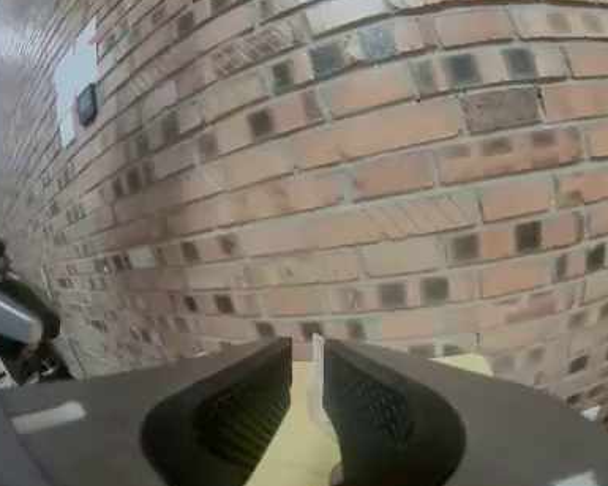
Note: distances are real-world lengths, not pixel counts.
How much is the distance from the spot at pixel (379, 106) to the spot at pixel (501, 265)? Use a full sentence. The spot at pixel (379, 106) and the spot at pixel (501, 265) sit about 286 mm from each other.
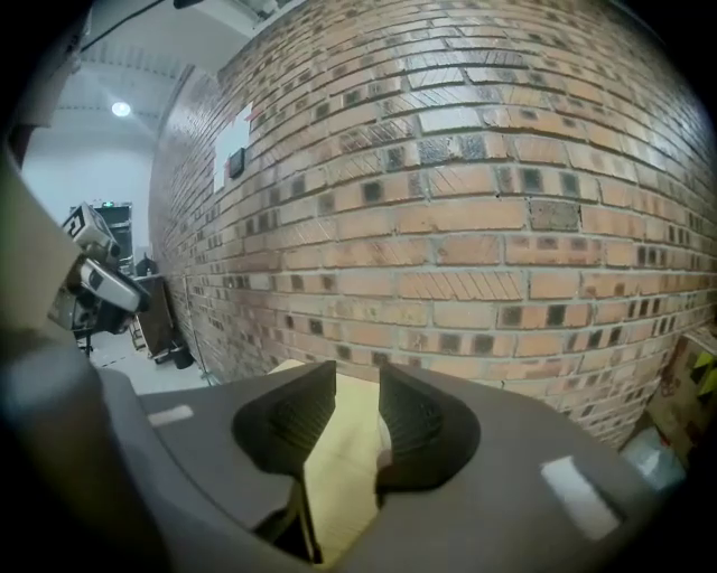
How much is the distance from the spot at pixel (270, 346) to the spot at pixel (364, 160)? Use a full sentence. The spot at pixel (270, 346) and the spot at pixel (364, 160) sit about 638 mm from each other.
